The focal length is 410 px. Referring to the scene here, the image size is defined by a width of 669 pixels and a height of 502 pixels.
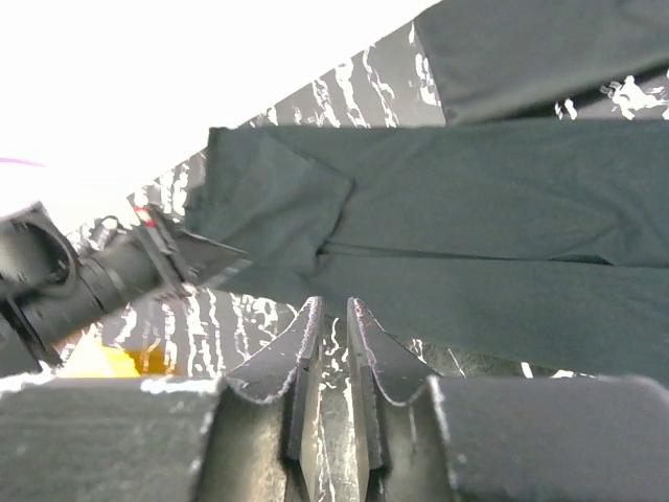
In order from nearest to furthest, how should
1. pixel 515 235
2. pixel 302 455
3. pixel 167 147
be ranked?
pixel 302 455 < pixel 515 235 < pixel 167 147

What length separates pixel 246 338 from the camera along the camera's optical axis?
0.56 meters

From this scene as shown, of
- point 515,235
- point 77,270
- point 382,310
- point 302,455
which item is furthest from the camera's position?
point 382,310

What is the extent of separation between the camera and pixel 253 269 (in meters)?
0.57

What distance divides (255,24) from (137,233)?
1.073 feet

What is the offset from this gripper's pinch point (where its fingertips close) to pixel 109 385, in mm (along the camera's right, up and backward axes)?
(-18, 8, 114)

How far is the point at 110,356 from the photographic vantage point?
62.6cm

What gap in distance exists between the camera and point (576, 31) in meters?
0.42

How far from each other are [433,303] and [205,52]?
0.44 m

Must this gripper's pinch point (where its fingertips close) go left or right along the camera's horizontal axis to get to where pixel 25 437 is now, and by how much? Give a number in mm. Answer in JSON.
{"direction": "left", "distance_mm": 23}

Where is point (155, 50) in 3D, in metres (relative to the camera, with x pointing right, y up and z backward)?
(-0.240, 0.268, -0.530)

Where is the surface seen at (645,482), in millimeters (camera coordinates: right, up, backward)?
(22, -16, -29)

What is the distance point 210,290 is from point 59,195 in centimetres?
39.8

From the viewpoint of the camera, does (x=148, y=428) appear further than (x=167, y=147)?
No

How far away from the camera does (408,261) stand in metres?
0.47

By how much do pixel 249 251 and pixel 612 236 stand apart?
0.44 meters

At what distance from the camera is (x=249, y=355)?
1.798ft

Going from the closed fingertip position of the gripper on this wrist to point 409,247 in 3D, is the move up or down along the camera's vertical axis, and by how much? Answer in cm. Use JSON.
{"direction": "up", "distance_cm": 2.9}

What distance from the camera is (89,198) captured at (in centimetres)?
79.1

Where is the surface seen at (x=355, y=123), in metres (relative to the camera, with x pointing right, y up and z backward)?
(0.024, 0.181, -0.561)

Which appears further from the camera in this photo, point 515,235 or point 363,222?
point 363,222

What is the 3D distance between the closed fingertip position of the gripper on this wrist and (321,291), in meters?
0.36

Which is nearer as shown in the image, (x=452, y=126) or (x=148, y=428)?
(x=148, y=428)

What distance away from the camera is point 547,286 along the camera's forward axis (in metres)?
0.39

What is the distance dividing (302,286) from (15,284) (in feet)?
0.99

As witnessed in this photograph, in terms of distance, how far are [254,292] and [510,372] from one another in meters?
0.34

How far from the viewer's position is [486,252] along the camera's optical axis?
0.43 metres
